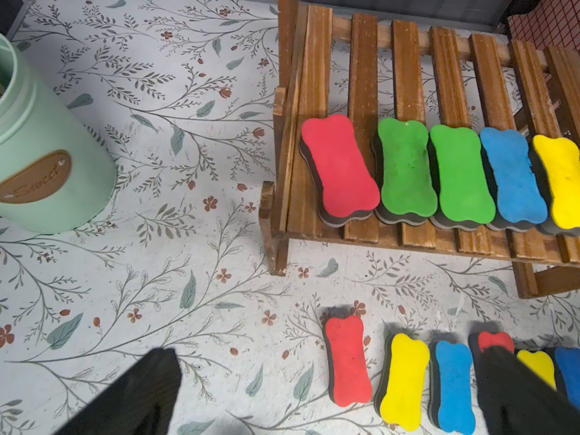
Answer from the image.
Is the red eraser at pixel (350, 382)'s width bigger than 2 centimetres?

Yes.

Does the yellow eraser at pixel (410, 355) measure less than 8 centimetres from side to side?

Yes.

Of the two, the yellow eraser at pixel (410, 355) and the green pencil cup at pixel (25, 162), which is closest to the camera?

The green pencil cup.

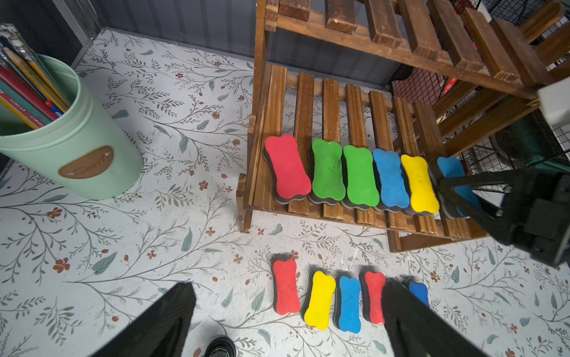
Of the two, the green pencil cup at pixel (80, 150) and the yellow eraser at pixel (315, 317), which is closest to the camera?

The green pencil cup.

